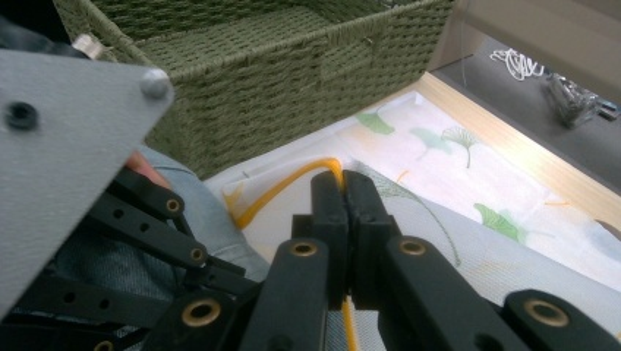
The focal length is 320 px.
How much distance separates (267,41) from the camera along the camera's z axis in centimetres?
46.0

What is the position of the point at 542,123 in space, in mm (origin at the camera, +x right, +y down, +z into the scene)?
(1218, -273, 1653)

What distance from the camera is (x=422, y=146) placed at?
1.207ft

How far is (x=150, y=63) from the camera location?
198 millimetres

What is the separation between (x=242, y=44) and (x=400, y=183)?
294 mm

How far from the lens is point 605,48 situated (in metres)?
1.161

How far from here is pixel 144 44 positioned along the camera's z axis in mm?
407

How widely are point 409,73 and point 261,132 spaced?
248mm

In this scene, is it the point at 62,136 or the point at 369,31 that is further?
the point at 369,31

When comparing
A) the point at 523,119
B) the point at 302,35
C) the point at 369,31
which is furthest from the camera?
the point at 523,119

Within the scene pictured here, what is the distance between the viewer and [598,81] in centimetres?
122.0

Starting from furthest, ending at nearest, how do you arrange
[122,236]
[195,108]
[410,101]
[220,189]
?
1. [410,101]
2. [220,189]
3. [195,108]
4. [122,236]

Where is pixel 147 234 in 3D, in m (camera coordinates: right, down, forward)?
(-0.062, 0.022, 0.120)

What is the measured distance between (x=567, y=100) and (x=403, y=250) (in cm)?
213.5

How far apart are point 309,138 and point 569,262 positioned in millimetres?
275

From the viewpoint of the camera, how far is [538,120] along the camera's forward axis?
1.660 metres

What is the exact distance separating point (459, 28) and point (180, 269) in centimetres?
187.6

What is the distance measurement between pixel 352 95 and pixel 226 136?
164 mm

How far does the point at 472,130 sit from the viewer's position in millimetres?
407

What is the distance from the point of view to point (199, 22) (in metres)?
0.445

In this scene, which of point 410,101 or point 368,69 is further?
point 410,101

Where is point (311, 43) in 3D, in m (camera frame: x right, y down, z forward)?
(0.001, -0.109, 0.260)

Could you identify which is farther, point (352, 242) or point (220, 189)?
point (220, 189)
